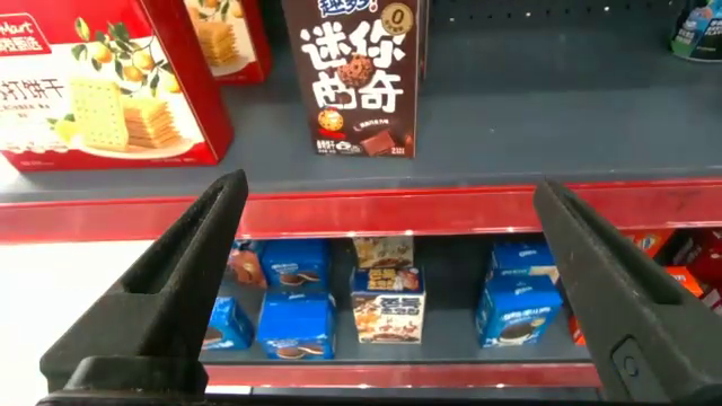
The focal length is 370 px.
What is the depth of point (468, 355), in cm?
56.9
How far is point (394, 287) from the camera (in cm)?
49.8
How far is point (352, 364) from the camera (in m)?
0.57
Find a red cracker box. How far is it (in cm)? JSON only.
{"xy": [111, 103], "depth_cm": 27.8}
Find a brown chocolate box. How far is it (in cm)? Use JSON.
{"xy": [354, 40], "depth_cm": 24.2}
